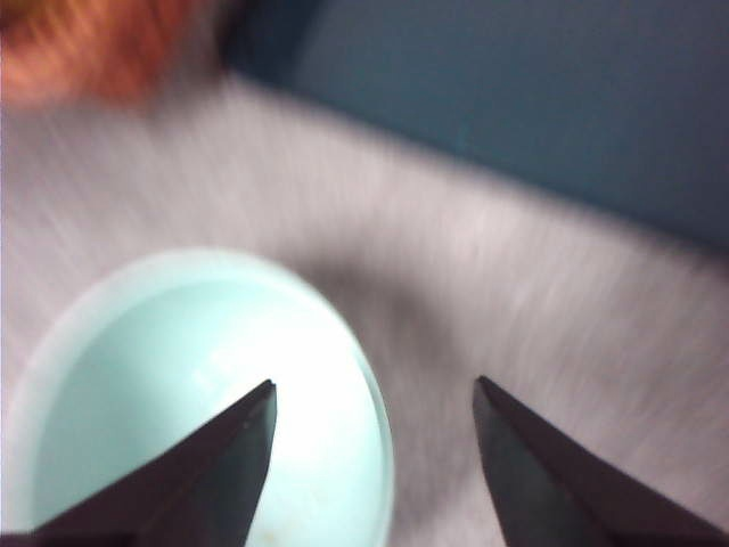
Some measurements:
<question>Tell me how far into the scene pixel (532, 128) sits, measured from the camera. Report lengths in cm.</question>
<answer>I'd estimate 20 cm.</answer>
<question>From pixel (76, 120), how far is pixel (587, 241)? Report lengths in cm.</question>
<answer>I'd say 25 cm.</answer>
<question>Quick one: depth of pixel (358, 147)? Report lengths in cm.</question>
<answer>Looks like 22 cm.</answer>
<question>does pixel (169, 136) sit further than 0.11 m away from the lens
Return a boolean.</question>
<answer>True</answer>
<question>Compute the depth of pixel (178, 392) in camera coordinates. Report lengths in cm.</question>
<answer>That's 20 cm.</answer>
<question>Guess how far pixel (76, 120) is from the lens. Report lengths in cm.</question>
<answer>The depth is 26 cm.</answer>
